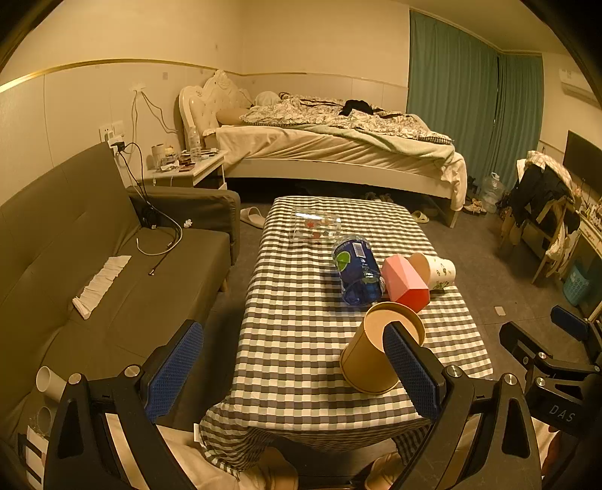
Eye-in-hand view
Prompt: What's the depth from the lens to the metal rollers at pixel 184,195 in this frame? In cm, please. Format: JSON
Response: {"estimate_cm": null}

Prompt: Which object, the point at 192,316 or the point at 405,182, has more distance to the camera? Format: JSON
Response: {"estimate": "point at 405,182"}

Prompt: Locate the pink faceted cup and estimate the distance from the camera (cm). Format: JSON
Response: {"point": [405, 281], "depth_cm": 31.5}

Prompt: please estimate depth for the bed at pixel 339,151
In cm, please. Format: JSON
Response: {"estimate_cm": 138.6}

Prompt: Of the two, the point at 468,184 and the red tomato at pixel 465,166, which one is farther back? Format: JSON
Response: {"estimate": null}

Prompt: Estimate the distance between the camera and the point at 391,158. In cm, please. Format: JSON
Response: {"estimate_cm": 135.8}

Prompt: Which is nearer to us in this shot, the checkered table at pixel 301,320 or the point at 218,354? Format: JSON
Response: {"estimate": "checkered table at pixel 301,320"}

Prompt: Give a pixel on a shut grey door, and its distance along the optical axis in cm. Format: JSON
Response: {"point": null, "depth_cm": null}

